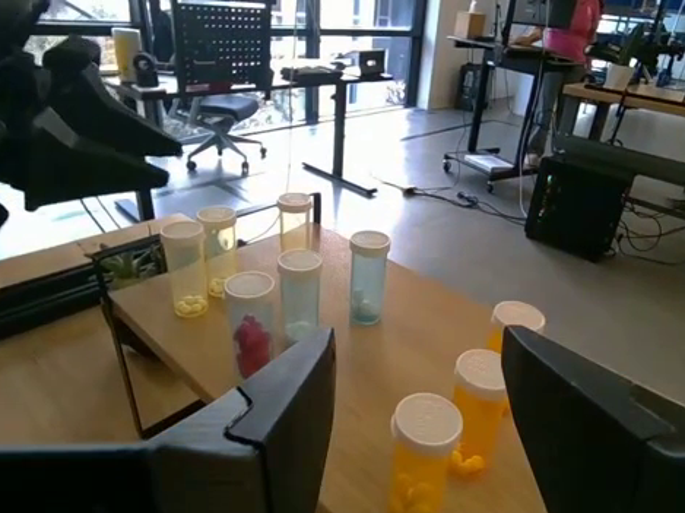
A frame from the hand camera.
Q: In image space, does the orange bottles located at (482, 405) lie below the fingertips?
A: yes
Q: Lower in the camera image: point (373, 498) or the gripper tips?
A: point (373, 498)
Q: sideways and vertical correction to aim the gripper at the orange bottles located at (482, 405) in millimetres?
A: 32 to the right, 71 down
